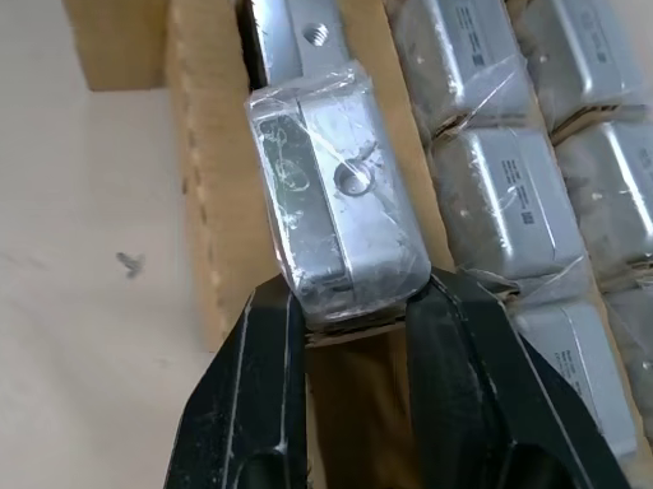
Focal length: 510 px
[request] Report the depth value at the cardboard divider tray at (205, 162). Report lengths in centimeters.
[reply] 10.8 cm
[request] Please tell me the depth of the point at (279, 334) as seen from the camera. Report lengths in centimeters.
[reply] 7.1 cm
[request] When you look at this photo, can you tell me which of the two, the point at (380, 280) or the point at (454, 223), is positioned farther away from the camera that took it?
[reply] The point at (454, 223)
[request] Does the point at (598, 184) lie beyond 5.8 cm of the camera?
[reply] Yes
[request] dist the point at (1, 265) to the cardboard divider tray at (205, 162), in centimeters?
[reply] 6.5 cm
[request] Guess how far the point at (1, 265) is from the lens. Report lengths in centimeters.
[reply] 12.6 cm
